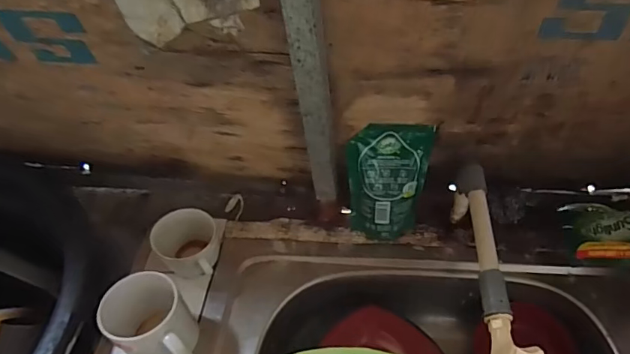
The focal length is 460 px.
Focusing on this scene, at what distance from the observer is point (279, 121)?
0.61 meters

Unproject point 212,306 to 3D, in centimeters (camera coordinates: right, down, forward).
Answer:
(-12.9, 17.1, 64.0)

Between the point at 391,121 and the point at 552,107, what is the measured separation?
0.20 m

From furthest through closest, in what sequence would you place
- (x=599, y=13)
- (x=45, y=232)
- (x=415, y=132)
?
(x=45, y=232), (x=415, y=132), (x=599, y=13)

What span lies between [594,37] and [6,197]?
32.48 inches

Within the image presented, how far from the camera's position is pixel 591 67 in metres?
0.47

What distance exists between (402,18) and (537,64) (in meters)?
0.17

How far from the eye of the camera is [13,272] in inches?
28.94

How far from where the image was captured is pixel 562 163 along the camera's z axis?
0.63 meters

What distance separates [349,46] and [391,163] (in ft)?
0.62

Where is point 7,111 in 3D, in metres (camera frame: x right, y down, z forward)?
(-0.398, -0.087, 0.686)

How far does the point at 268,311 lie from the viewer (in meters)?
0.62

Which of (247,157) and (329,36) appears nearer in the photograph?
(329,36)

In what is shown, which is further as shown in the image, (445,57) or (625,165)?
(625,165)

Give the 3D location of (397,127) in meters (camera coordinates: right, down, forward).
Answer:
(0.111, -0.065, 0.591)

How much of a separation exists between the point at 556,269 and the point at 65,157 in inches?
30.21

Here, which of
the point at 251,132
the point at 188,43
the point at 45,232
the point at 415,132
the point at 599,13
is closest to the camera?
the point at 599,13

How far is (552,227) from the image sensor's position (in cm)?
68.8

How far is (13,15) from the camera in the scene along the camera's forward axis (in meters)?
0.54

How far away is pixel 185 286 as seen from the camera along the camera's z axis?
66.5 centimetres

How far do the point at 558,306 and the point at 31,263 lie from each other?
775 mm

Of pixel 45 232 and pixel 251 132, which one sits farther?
pixel 45 232

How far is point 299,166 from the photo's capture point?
0.70m
